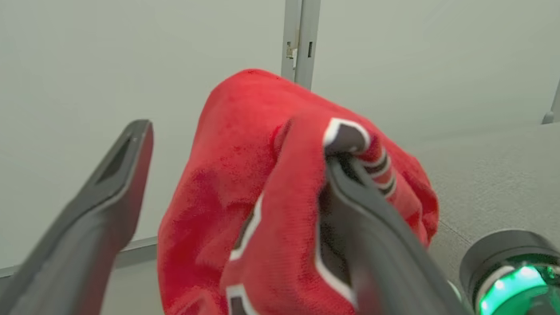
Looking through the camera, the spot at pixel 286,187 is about 9.2 centimetres away.
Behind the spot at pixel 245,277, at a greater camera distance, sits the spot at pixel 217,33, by 64.1 centimetres.
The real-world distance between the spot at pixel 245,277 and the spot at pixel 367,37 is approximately 89.6 centimetres.
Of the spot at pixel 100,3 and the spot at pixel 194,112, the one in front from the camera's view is the spot at pixel 100,3.
